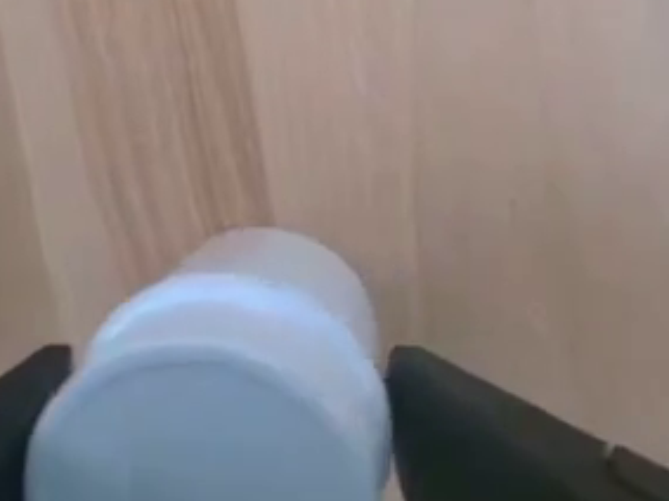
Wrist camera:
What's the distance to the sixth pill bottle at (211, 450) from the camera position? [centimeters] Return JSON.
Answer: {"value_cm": 7.6}
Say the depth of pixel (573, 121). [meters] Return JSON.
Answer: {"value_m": 0.137}
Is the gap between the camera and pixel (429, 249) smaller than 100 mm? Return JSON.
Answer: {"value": false}
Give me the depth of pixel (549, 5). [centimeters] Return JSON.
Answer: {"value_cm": 13.5}
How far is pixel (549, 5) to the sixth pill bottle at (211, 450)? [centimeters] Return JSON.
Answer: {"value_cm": 9.6}
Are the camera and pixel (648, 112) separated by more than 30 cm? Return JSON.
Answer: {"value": false}
